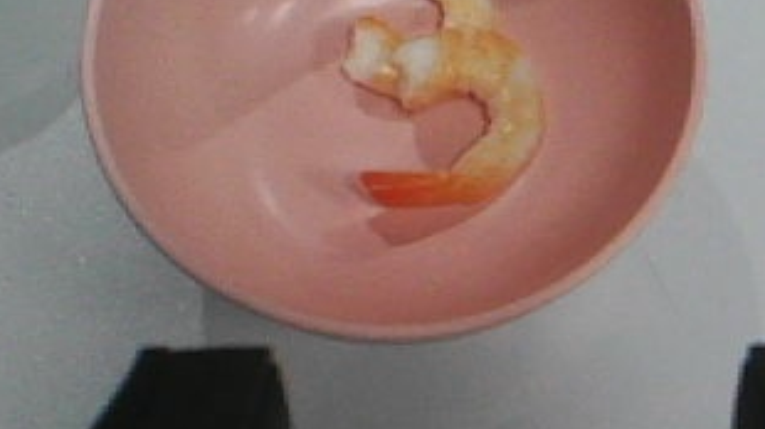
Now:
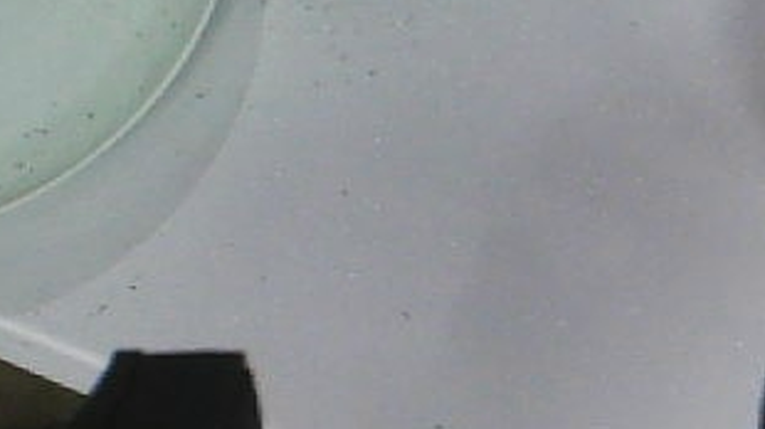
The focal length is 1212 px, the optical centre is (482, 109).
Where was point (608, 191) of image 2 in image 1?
[15, 378]
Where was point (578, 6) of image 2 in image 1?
out of view
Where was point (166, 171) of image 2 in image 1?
out of view
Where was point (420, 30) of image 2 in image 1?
out of view
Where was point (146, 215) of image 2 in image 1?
out of view
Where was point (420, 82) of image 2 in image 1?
out of view
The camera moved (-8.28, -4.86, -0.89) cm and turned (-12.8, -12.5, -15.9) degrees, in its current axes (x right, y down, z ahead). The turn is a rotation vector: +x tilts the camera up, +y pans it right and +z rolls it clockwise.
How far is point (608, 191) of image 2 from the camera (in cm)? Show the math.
Same point in image 1: (15, 378)
Lens distortion: small
Without the rotation = (15, 378) rotated by (12.8, 12.5, 15.9) degrees = (286, 5)
Disparity in x = 286 - 608 = -322 px
Pixels from centre = 286 - 482 = -196 px
Depth = (focal length · move right - pixels from centre · move ahead) / disparity = (1212 · (-8.28) - (-196) · (-0.89)) / (-322) = (-10035.36 - 174.44) / (-322) = -10209.8 / (-322) = 31.7 cm
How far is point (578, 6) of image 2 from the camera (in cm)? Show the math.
Same point in image 1: out of view, so can't triangulate
Depth by eye ≈ 33.4 cm
